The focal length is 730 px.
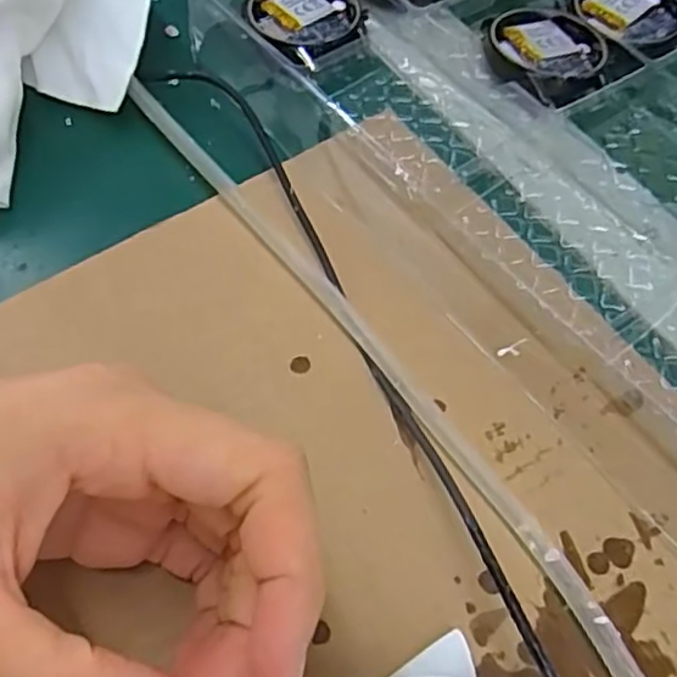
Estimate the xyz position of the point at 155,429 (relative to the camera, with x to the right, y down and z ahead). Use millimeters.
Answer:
(-35, 17, 137)

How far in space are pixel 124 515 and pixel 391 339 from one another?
0.097 metres

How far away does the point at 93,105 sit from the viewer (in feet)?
0.866

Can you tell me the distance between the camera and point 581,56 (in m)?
0.290

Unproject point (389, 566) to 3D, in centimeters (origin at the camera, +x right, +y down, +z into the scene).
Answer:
(1.3, 6.0, 19.4)

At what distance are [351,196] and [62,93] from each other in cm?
11.8

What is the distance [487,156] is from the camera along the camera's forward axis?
0.266m

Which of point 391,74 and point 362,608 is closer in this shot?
point 362,608

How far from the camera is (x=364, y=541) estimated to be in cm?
19.7

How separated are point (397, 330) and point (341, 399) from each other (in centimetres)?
2.9

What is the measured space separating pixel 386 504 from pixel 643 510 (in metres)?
0.071

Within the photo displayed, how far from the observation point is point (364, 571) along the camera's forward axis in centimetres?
19.3

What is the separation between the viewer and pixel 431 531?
0.657 feet

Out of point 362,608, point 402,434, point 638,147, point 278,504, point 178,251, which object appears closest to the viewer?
point 278,504

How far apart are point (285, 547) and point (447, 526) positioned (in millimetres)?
74

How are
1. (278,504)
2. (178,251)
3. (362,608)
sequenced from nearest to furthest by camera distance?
(278,504) → (362,608) → (178,251)

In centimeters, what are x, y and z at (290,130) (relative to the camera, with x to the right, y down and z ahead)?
(-1.8, -7.8, 27.4)

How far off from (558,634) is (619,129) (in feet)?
0.602

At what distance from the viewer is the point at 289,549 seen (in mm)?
140

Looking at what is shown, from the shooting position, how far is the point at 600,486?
0.210m

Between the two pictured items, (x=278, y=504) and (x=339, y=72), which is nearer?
(x=278, y=504)

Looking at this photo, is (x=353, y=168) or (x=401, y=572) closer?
(x=401, y=572)

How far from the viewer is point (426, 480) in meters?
0.207
